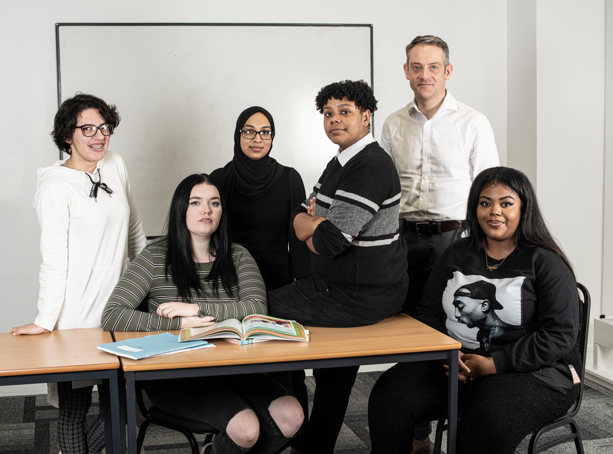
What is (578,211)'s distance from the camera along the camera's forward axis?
135 inches

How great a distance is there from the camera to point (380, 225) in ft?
5.74

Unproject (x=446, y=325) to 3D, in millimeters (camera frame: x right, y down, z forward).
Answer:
(530, 372, 1949)

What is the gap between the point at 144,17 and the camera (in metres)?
3.20

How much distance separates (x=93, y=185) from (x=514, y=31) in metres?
2.94

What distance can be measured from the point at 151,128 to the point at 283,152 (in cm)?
86

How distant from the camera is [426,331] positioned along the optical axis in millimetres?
1812

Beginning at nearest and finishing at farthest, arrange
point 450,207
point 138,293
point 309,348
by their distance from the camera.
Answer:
point 309,348 < point 138,293 < point 450,207

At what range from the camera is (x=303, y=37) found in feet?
11.1

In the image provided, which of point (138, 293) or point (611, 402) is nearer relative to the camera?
point (138, 293)

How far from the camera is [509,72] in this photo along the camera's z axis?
3582 millimetres

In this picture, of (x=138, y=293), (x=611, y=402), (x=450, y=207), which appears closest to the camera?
(x=138, y=293)

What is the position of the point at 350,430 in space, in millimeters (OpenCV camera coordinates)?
(227, 1057, 2666)

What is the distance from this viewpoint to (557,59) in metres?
3.33

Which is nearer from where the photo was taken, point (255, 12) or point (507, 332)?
point (507, 332)

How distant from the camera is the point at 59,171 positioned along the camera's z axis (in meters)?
2.01

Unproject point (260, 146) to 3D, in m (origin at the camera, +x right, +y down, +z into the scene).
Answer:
(-0.22, -0.38, 2.43)

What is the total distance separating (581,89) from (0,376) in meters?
3.53

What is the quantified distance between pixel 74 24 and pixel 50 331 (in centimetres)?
210

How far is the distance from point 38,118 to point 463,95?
9.11 ft

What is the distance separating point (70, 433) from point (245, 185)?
125 cm

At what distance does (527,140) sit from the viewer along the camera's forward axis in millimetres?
3451

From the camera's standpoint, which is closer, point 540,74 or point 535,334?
point 535,334
